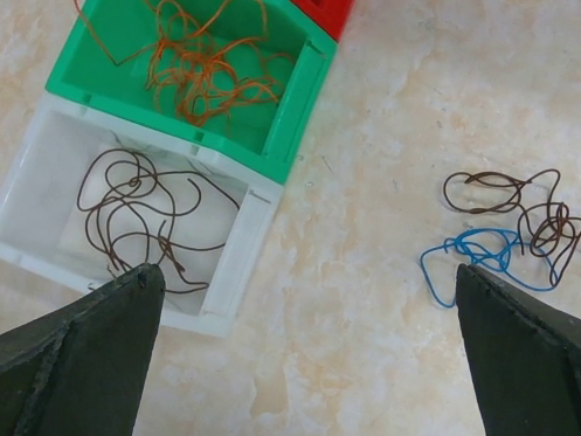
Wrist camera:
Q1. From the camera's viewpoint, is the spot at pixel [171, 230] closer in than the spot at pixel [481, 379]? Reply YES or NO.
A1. NO

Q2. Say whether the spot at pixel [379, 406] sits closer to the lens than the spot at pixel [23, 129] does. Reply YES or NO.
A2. YES

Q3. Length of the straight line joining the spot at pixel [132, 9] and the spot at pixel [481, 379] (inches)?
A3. Approximately 15.1 inches

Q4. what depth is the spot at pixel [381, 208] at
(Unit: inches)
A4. Approximately 15.7 inches

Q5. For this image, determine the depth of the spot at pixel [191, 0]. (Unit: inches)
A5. Approximately 15.0 inches

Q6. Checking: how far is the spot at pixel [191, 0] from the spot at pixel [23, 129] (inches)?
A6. Approximately 7.7 inches

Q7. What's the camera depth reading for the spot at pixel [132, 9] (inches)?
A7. Approximately 15.8 inches

